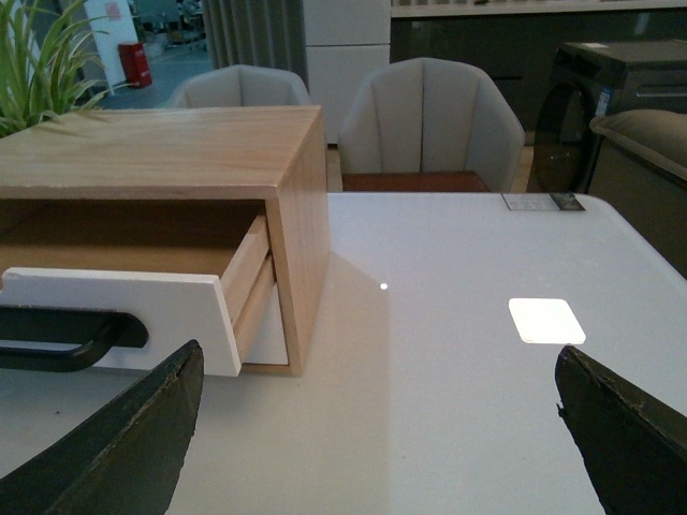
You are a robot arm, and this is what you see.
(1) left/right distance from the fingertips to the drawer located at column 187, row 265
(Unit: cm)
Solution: left: 15.2 cm
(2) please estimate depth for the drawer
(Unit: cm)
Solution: 39.0 cm
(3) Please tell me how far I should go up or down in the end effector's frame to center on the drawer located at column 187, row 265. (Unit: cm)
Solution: down: 12.8 cm
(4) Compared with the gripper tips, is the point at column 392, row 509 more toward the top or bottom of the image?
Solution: bottom
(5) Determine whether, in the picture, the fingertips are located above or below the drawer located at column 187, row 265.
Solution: below
